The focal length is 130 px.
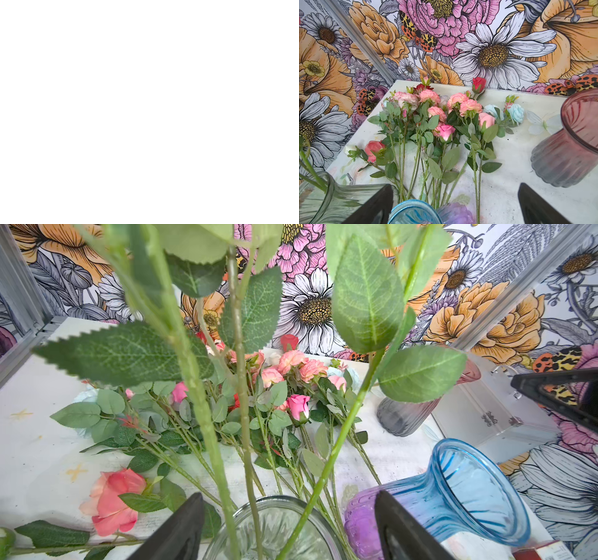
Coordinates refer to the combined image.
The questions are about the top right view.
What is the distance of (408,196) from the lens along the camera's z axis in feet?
1.239

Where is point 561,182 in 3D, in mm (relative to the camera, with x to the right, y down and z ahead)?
(244, 142, 252)

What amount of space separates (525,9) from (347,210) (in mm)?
582

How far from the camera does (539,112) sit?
0.404 metres

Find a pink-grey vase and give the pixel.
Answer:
(589, 135)

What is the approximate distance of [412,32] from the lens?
0.501 meters

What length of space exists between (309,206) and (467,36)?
1.803 feet

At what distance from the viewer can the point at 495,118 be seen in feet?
1.244

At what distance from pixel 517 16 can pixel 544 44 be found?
106 mm

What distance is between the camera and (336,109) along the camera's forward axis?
0.615 metres

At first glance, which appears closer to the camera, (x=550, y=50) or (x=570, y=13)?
(x=570, y=13)

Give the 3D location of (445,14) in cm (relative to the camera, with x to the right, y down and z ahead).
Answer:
(-0.7, -27.8, 39.7)

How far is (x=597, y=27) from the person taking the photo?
0.890 feet

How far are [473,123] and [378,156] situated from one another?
35.4cm

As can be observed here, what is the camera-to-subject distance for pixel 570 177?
227mm

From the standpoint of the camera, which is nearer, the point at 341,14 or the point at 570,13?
the point at 570,13

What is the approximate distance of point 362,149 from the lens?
0.554 m

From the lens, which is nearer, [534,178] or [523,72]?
[534,178]
